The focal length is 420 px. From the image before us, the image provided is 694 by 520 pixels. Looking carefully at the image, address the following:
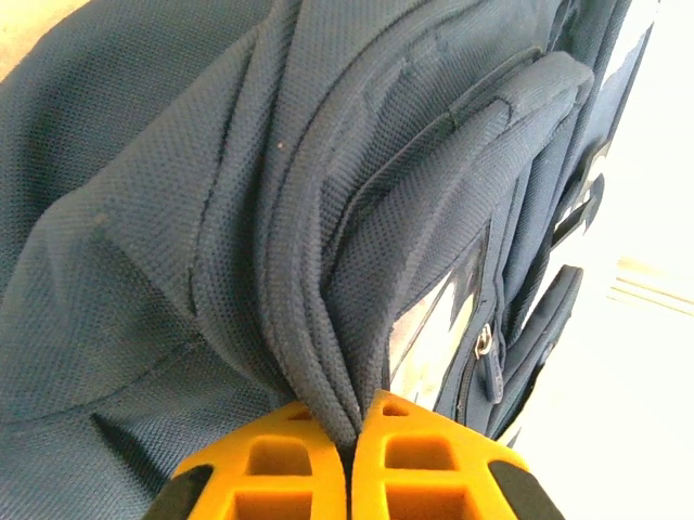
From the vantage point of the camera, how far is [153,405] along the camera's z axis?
0.095 meters

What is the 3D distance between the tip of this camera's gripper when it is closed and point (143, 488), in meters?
0.054

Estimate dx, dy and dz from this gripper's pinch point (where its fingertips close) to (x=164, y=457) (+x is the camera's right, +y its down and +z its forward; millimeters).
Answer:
(-44, 15, 9)

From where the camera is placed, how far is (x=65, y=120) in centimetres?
10.2

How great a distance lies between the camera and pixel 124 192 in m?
0.069

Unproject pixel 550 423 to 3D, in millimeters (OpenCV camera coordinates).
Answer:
(363, 290, 731)

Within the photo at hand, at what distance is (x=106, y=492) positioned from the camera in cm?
9.8

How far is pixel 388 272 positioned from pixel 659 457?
0.801 metres

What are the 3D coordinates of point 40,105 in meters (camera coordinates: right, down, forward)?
(-0.073, -0.036, 0.100)

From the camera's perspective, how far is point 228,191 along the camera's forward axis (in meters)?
0.069

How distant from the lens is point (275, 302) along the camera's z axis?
7.1 cm

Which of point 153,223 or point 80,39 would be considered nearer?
point 153,223

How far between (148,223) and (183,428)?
57mm

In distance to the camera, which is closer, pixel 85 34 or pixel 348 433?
pixel 348 433

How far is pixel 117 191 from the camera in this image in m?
0.069

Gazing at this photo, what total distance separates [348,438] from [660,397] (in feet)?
2.711

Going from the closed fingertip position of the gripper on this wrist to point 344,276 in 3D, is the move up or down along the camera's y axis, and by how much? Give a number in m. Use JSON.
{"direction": "up", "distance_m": 0.030}

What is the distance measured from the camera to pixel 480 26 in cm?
9.3

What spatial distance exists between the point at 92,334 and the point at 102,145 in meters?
0.048

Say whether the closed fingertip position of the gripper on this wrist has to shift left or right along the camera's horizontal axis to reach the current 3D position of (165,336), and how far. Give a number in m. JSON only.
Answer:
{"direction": "left", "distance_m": 0.037}

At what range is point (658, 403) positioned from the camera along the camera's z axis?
2.228 ft

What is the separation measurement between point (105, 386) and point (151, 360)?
0.037 ft

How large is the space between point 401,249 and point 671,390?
2.715 ft

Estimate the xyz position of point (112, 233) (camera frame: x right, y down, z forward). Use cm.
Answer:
(-3.8, -0.4, 6.9)
